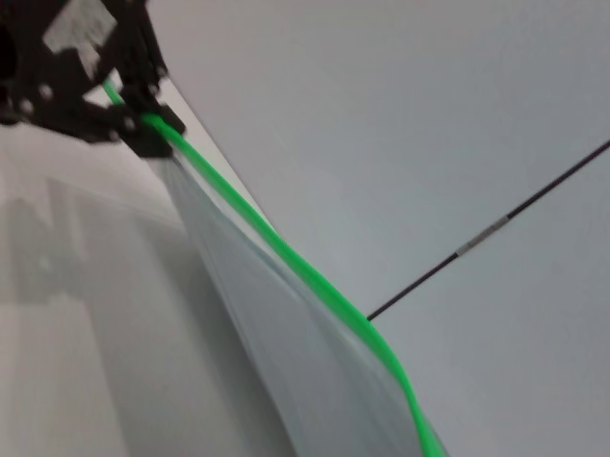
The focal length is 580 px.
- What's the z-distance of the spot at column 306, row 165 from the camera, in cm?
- Approximately 47.0 centimetres
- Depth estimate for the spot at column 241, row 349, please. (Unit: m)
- Approximately 0.371 metres
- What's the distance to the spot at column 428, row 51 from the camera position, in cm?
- Approximately 40.6 centimetres
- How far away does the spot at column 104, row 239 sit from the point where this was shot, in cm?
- Approximately 34.8 centimetres
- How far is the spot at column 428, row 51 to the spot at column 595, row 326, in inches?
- Approximately 8.4 inches
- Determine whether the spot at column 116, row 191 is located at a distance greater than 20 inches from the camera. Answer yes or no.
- No
